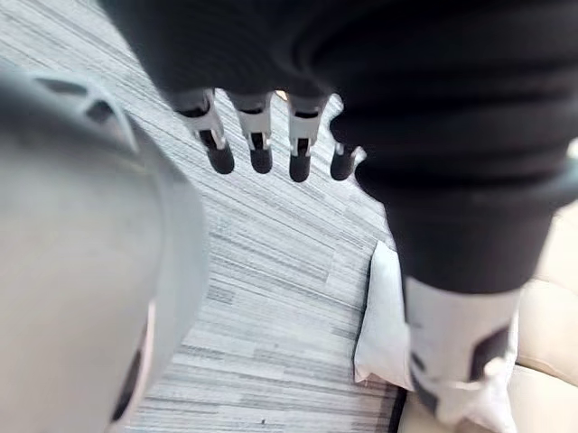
Operator: Quick one: depth of the spot at (214,308)? Use a full sentence.
Robot: The distance from the camera to the spot at (214,308) comes out to 523mm.
Operator: Tell me the distance between the spot at (172,132) and the spot at (115,392). Use a full sentence.
Robot: distance from the spot at (172,132) to the spot at (115,392) is roughly 464mm
Operator: Depth reading at the spot at (31,379)? Use a full sentence.
Robot: The distance from the camera to the spot at (31,379) comes out to 107mm.
Operator: In this image, is the spot at (37,256) over 68mm away from the camera?
Robot: yes
Operator: How far is the spot at (10,41) from me, looking through this camera? Use a full sentence.
Robot: The spot at (10,41) has a depth from the camera of 396mm.
Operator: i need the depth for the spot at (172,132)
Use a full sentence.
Robot: The spot at (172,132) appears at a camera distance of 512mm.
Operator: distance camera the spot at (104,161)
Use a full sentence.
Robot: The z-distance from the camera to the spot at (104,161) is 146mm.
Operator: please estimate depth for the spot at (115,392)
Use a full sentence.
Robot: The camera is separated from the spot at (115,392) by 157mm.
